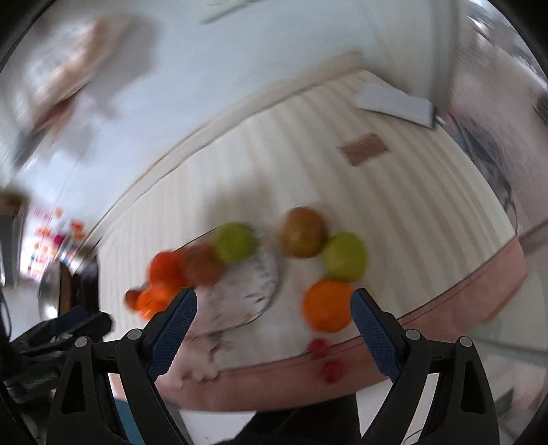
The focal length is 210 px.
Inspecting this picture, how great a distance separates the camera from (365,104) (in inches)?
12.51

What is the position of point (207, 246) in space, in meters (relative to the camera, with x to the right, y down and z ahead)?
(-0.092, 0.020, 0.294)

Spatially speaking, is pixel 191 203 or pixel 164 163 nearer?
pixel 191 203

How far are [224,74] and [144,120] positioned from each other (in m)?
0.199

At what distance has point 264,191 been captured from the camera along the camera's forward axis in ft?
1.160

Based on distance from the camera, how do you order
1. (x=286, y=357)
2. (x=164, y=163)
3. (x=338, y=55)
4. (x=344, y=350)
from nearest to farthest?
(x=344, y=350)
(x=286, y=357)
(x=338, y=55)
(x=164, y=163)

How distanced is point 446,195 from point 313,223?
214 millimetres

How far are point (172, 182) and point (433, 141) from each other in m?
0.562

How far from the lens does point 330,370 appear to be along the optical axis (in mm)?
208

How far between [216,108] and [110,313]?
2.001ft

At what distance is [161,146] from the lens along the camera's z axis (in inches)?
17.10

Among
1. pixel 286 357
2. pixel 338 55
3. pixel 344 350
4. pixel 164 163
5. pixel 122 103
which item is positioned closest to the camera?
pixel 344 350

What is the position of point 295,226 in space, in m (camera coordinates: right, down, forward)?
(0.027, -0.006, 0.246)

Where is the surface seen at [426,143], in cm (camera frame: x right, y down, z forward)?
(26.0, -14.9, 26.3)

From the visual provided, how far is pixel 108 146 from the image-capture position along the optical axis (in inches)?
14.08

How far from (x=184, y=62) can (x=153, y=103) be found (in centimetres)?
10.9

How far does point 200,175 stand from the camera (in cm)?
43.5

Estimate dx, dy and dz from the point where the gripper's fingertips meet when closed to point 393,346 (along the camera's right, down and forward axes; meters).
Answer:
(0.045, 0.007, -0.067)

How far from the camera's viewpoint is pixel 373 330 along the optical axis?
7.9 centimetres

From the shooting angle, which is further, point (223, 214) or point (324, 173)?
point (223, 214)

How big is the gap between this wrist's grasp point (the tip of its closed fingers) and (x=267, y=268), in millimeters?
161

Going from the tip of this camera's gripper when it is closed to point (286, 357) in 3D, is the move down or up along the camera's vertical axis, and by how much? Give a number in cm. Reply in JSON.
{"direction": "down", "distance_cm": 13.3}

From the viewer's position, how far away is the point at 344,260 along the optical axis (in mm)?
222

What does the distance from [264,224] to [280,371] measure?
0.222 m

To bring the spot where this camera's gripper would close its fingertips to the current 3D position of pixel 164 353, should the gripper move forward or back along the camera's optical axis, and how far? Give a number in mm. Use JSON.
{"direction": "back", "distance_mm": 60}

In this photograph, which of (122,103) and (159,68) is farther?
(122,103)

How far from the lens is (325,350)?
8.68 inches
